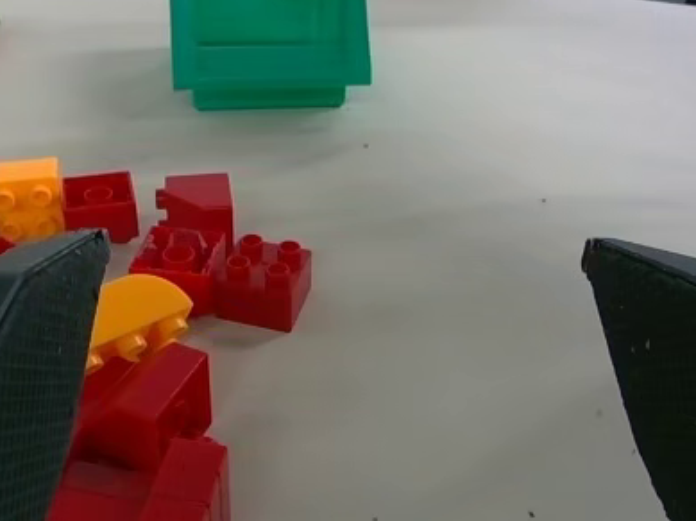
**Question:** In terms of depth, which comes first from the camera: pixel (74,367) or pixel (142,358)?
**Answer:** pixel (74,367)

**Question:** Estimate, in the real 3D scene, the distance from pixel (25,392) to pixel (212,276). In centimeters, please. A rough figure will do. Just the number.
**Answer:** 19

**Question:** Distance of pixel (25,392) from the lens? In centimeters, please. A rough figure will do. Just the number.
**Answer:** 7

